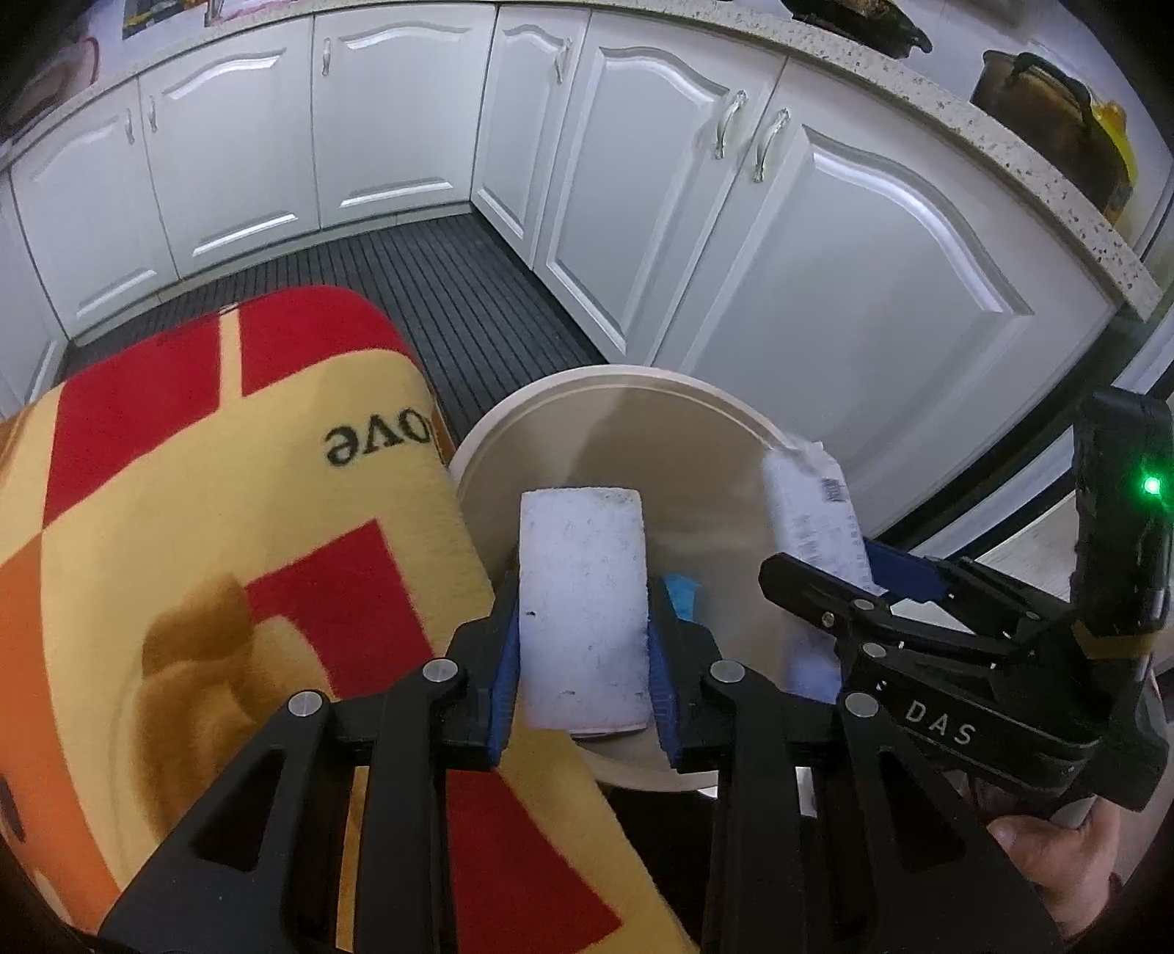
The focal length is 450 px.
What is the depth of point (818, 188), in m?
0.376
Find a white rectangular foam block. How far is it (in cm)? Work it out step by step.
Position in the image: (580, 541)
Edge pixels: (519, 613), (647, 609)
Size in the image = sqrt((647 - 519)^2 + (613 - 609)^2) = 128 px
Physical size ≈ 2.7 cm
Depth = focal length * physical size / size in the image = 450 * 2.7 / 128 = 9.5 cm
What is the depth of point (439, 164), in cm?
101.4
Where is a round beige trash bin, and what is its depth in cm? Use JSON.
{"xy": [666, 435], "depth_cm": 34.0}
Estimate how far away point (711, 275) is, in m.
0.577
